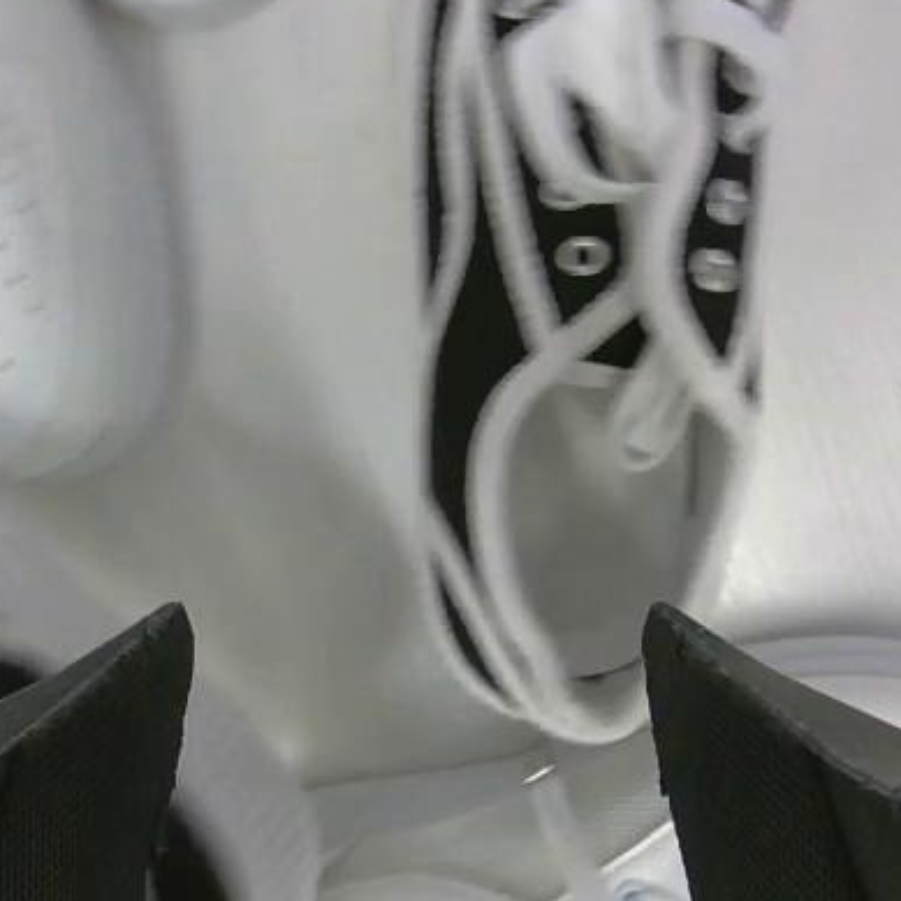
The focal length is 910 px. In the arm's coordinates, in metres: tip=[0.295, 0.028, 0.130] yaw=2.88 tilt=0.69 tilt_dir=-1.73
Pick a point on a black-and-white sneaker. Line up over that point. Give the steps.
Black-and-white sneaker: pixel (601, 72)
Spot straight below the gripper: (435, 544)
Error right in the picture ≈ 0.032 m
Error up in the picture ≈ 0.096 m
Picture right, in the arm's axes = (cos(yaw), sin(yaw)) = (cos(2.88), sin(2.88)) = (-0.966, 0.259)
Picture up, in the arm's axes = (-sin(yaw), cos(yaw)) = (-0.259, -0.966)
Move = error right · picture right + error up · picture up = 0.032 · (-0.966, 0.259) + 0.096 · (-0.259, -0.966) = (-0.056, -0.084) m
Target = tip + move = (0.295, 0.028) + (-0.056, -0.084) = (0.239, -0.056) m
Distance to move = √((-0.056)² + (-0.084)²) = 0.101 m
Lined up before moving (within 0.02 m)? 0.101 ≥ 0.02, so no
